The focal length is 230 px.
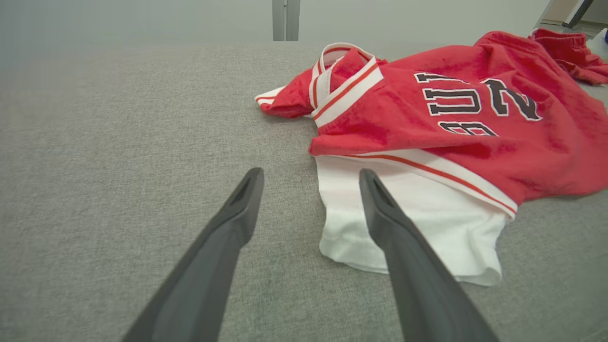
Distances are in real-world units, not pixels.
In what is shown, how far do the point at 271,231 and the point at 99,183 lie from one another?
0.128 meters

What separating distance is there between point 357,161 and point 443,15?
0.854m

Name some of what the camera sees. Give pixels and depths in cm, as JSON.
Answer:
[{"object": "white sleeve", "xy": [417, 213], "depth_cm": 14.9}]

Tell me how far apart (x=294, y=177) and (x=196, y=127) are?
0.101 metres

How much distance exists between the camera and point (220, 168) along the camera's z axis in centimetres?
17.4

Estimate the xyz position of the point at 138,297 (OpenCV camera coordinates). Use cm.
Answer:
(-8.9, 7.2, 11.9)

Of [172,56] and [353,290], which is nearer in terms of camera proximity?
[353,290]

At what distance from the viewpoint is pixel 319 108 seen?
0.183 metres

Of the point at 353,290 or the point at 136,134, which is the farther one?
the point at 136,134

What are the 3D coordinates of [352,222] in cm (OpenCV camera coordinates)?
(2.6, 3.2, 12.4)

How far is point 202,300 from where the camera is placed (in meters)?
0.057

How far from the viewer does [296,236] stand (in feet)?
0.483

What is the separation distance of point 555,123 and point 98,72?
0.509 metres

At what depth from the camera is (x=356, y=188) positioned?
16.5cm

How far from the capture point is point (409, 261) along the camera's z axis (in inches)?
2.59

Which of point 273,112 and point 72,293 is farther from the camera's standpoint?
point 273,112

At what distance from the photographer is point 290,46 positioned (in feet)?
1.177

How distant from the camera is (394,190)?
0.167 meters
